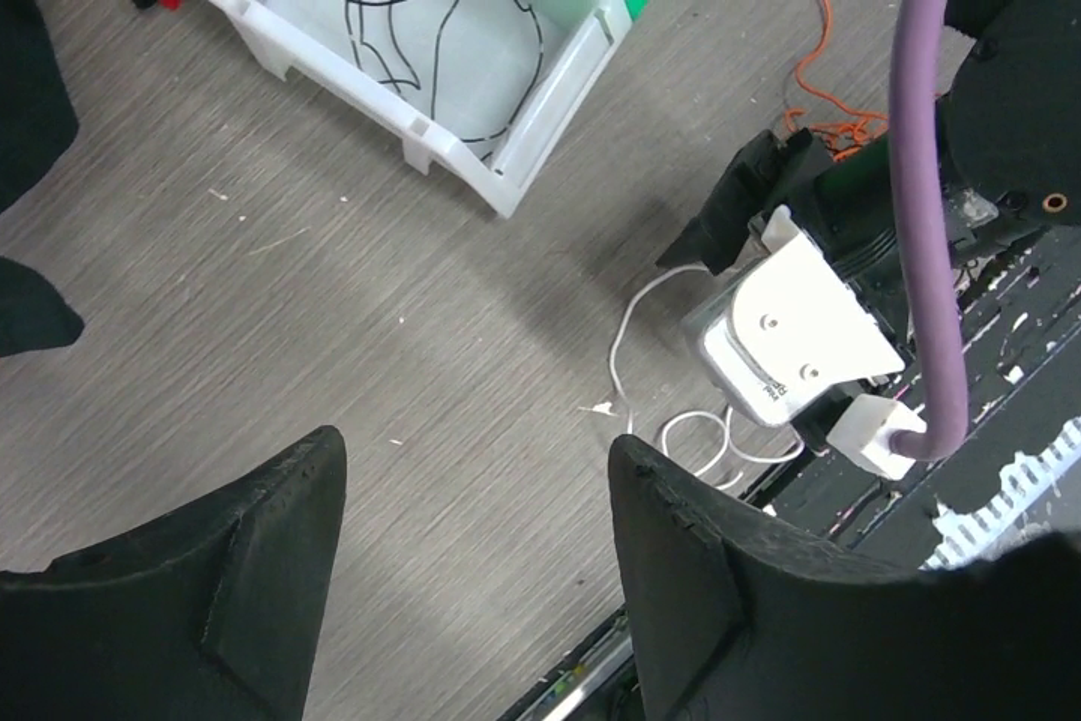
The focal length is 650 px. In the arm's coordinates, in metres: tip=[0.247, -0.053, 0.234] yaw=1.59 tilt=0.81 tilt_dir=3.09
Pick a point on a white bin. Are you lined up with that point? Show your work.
White bin: pixel (443, 66)
Where the gripper would land if lowered vertically: (451, 371)
Error right in the image ≈ -0.004 m
Error up in the image ≈ 0.166 m
Image right, in the arm's axes = (cos(yaw), sin(yaw)) = (cos(1.59), sin(1.59)) = (-0.019, 1.000)
Image up, in the arm's axes = (-sin(yaw), cos(yaw)) = (-1.000, -0.019)
Move = error right × image right + error up × image up = -0.004 × (-0.019, 1.000) + 0.166 × (-1.000, -0.019) = (-0.166, -0.007) m
Target = tip + move = (0.247, -0.053) + (-0.166, -0.007) = (0.081, -0.060) m
Length of the move = √((-0.166)² + (-0.007)²) = 0.166 m
Lined up (within 0.02 m)? 0.166 ≥ 0.02, so no
